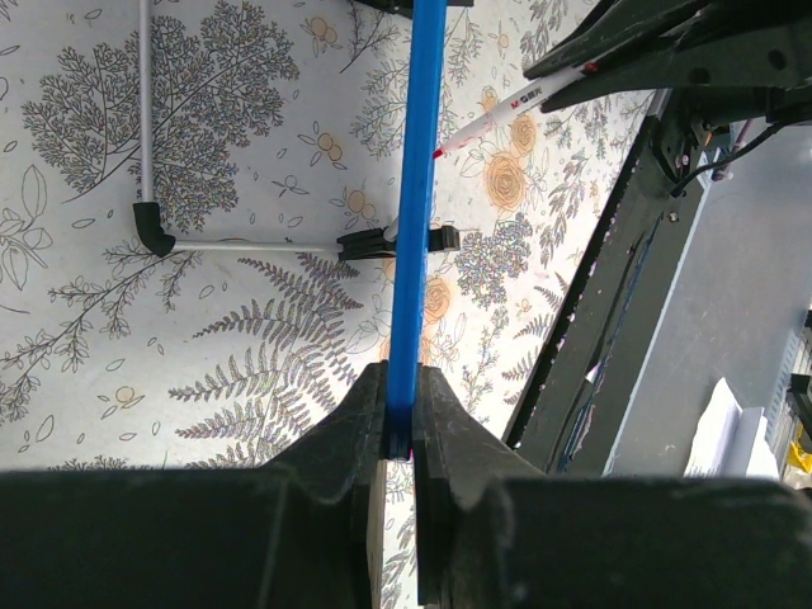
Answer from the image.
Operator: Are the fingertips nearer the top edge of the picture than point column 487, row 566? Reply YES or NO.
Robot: YES
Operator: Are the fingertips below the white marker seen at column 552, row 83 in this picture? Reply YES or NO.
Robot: YES
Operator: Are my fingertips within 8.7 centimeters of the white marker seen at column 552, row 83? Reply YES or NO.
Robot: NO
